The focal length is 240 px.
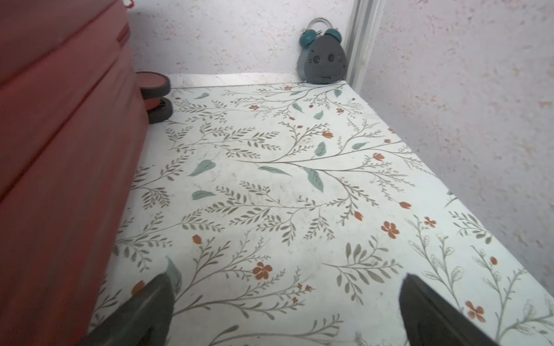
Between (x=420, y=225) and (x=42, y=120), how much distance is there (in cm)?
30.0

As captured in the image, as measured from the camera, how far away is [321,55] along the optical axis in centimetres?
42.8

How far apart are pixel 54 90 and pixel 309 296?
20.4 centimetres

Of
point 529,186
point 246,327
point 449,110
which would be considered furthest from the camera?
point 449,110

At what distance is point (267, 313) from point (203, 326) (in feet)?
0.143

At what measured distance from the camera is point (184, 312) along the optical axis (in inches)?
6.92

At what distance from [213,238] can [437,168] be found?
0.306 m

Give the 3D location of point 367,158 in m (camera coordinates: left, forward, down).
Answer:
(-0.121, 0.308, -0.019)

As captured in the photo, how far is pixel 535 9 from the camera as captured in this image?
7.66 inches

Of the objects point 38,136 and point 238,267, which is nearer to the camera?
point 38,136

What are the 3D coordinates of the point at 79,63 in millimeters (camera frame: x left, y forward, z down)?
(131, 158, -68)

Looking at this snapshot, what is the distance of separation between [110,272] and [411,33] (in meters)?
0.443

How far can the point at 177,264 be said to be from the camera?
0.650 ft

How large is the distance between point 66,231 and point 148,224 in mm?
79

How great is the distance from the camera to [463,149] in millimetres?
281

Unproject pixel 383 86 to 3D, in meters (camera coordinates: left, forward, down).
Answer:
(-0.188, 0.397, -0.143)

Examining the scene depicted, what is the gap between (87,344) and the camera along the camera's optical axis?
0.069m

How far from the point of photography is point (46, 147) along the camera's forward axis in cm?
12.8

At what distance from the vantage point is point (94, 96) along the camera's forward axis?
17.5 cm

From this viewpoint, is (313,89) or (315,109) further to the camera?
(313,89)

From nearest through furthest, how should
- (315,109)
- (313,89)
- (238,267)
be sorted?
(238,267) < (315,109) < (313,89)

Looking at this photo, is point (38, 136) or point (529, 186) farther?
point (529, 186)

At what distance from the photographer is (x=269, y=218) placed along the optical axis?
0.231m
